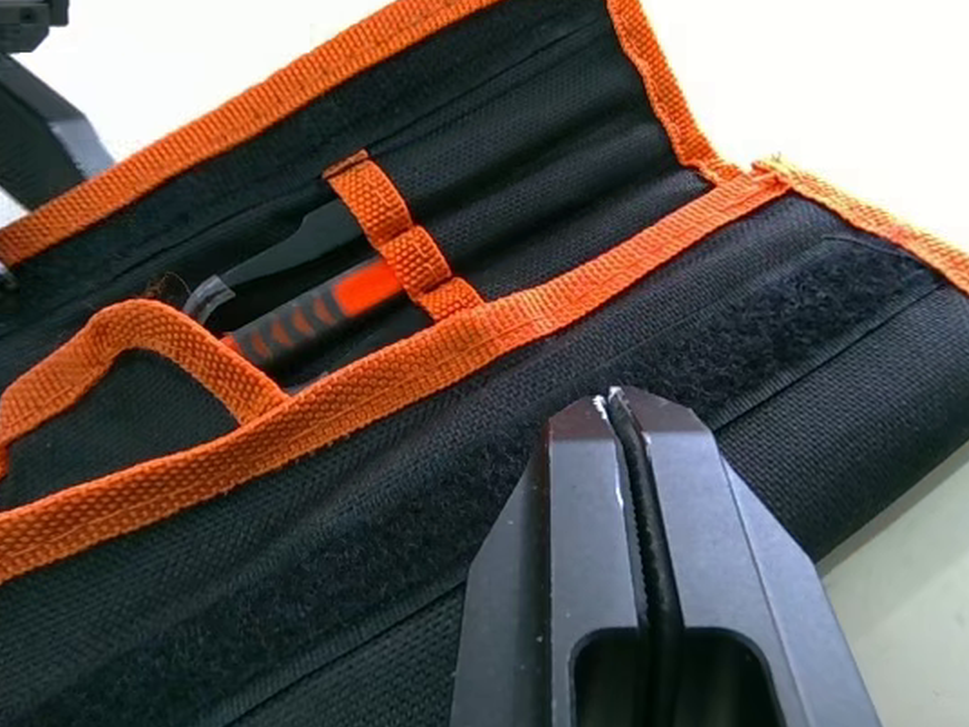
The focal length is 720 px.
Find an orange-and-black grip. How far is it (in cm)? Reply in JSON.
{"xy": [321, 312], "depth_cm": 13.5}
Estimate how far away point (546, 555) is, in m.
0.064
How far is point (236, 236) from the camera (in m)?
0.146
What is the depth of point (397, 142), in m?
0.144
